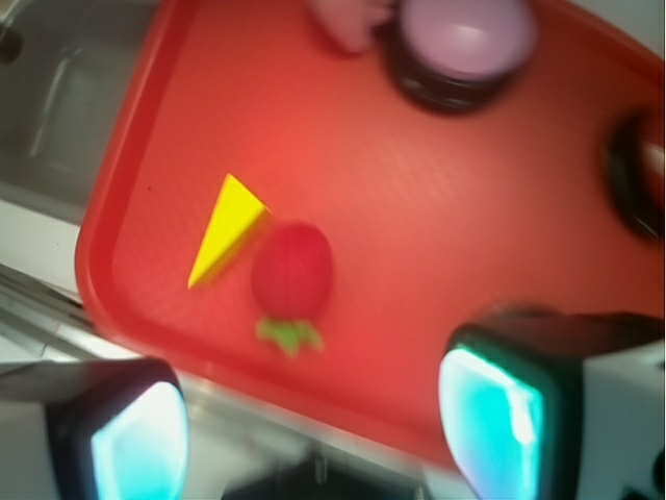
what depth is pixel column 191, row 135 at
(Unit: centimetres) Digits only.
21.5
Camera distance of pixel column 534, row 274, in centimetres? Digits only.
19.9
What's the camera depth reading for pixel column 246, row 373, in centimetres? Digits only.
20.5
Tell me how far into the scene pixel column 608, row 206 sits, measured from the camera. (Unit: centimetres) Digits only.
19.8
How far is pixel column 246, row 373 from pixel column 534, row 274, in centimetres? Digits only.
18.2
